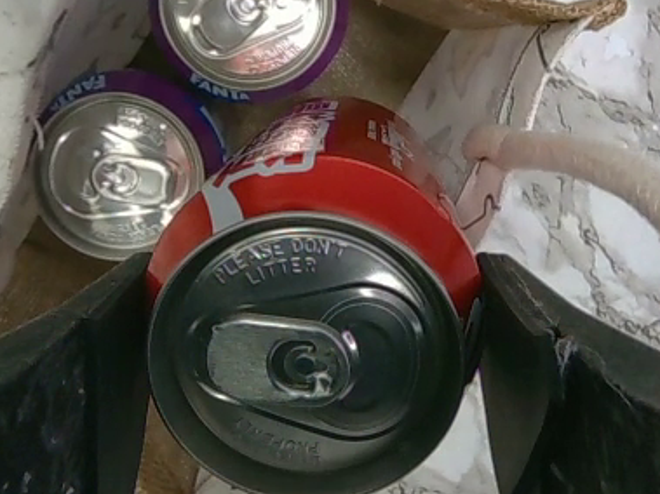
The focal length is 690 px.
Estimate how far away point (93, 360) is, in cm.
9.9
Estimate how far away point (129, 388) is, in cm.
11.5
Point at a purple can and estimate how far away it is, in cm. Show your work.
Position in the image: (129, 145)
Edge pixels: (54, 233), (175, 87)
Apparent span = sqrt((175 - 54)^2 + (233 - 87)^2) = 190 px
Real span ≈ 6.0 cm
Depth = focal length * real span / apparent span = 690 * 6.0 / 190 = 21.8 cm
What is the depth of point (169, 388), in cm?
11.6
